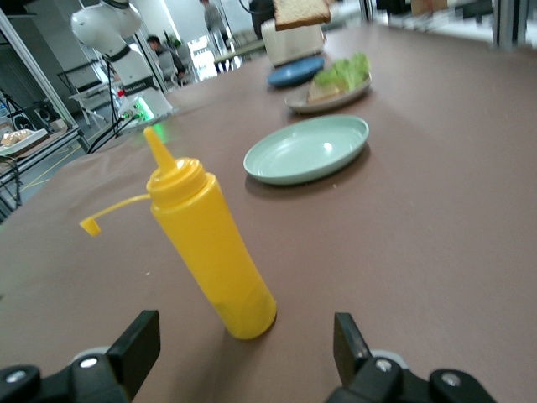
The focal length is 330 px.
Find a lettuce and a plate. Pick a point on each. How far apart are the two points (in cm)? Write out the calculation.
Lettuce: at (347, 73), depth ≈ 70.2 cm
Plate: at (308, 150), depth ≈ 52.4 cm
Offset across the image ≈ 22.4 cm
Depth offset = 70.2 - 52.4 = 17.8 cm
Distance = √(offset across the image² + depth offset²) = √(22.4² + 17.8²) = 28.6 cm
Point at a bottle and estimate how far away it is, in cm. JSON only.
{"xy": [189, 206], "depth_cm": 19.7}
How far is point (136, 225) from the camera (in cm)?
51.6
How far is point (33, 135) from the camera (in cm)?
180.8
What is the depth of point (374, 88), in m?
0.696
